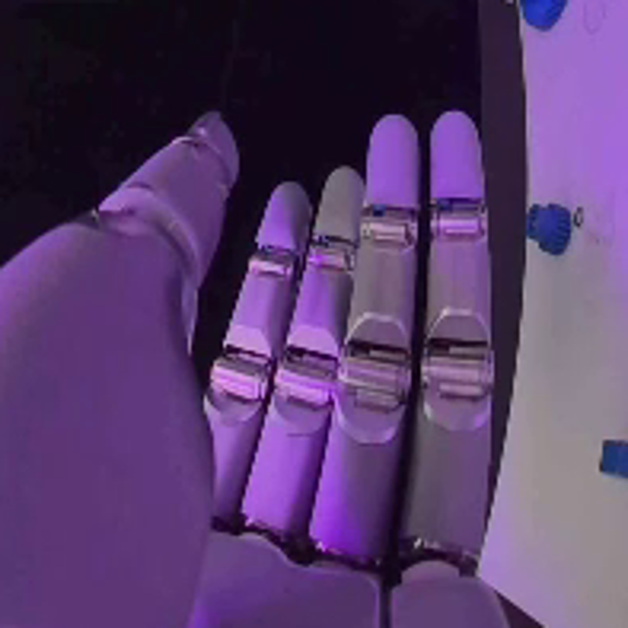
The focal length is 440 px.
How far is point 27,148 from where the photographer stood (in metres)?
0.551

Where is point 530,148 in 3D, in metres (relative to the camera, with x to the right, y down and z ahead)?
(0.150, -0.083, 0.280)

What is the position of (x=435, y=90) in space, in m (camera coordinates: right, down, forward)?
(0.197, -0.259, 0.642)

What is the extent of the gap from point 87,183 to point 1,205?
151 mm

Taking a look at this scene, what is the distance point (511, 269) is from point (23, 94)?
70.4cm

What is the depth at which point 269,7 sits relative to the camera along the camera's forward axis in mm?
609

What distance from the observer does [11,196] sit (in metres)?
0.537

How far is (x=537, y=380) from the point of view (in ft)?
0.784

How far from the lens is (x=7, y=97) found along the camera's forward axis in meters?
0.562

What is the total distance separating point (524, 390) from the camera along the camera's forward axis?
245 millimetres

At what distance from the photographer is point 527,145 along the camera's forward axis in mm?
282

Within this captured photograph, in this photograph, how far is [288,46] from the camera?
60.2 cm

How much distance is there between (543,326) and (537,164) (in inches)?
3.41

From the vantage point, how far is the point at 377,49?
24.90 inches

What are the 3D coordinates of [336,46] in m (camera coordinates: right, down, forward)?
(0.049, -0.313, 0.620)
